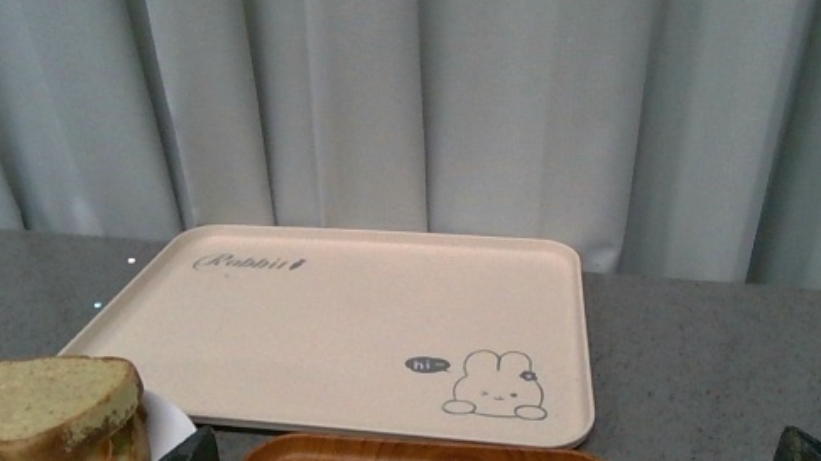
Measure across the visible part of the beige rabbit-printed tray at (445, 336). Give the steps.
Actual span ≈ 37.6 cm
Opposite edges: (97, 316), (586, 346)
Span in the image = √((586 − 97)² + (346 − 316)²) = 490 px
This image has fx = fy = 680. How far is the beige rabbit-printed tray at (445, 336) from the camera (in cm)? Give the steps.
Depth = focal length × actual span ÷ span in the image = 680 × 37.6 ÷ 490 = 52.2 cm
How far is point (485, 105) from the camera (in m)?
0.554
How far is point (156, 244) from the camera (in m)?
0.652
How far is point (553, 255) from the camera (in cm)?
60.1
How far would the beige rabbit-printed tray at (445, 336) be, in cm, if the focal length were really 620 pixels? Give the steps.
Depth = focal length × actual span ÷ span in the image = 620 × 37.6 ÷ 490 = 47.6 cm
